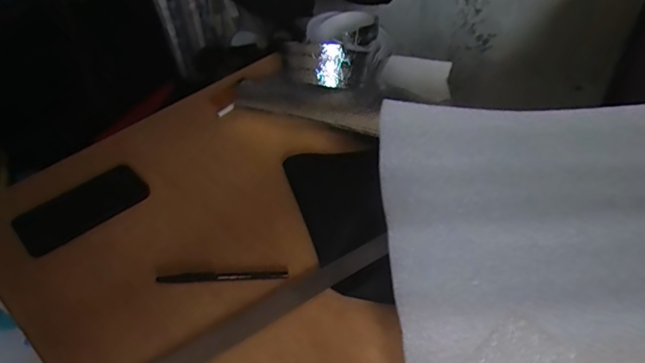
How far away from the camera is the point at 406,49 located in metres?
1.355

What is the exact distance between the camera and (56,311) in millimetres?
522

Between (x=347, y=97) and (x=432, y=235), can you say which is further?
(x=347, y=97)

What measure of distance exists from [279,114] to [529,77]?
775 mm

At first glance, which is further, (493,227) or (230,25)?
(230,25)

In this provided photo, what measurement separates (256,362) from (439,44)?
108.0 cm

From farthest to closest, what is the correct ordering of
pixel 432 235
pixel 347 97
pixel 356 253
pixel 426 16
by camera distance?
pixel 426 16 → pixel 347 97 → pixel 356 253 → pixel 432 235

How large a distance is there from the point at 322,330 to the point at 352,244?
11.5cm

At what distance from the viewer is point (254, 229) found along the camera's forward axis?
1.978 ft

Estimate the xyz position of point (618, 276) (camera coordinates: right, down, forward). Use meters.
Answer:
(0.282, 0.090, 0.446)

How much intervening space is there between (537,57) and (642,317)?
34.34 inches

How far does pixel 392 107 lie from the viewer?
19.18 inches

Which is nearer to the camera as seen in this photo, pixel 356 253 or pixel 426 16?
pixel 356 253

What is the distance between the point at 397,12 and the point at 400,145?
0.915 metres

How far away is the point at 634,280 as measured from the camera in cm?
44.3

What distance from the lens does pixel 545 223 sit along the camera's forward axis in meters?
0.476

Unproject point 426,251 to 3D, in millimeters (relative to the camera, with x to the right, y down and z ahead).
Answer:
(100, 68, 452)

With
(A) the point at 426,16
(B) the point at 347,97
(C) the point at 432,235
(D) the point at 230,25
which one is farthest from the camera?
(D) the point at 230,25

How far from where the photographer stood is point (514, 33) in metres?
1.166

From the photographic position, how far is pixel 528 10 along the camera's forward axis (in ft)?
3.635

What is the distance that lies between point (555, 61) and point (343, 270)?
886 mm

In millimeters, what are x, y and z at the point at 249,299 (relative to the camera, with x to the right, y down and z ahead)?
(-80, 130, 513)

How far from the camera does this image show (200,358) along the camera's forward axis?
18.16 inches
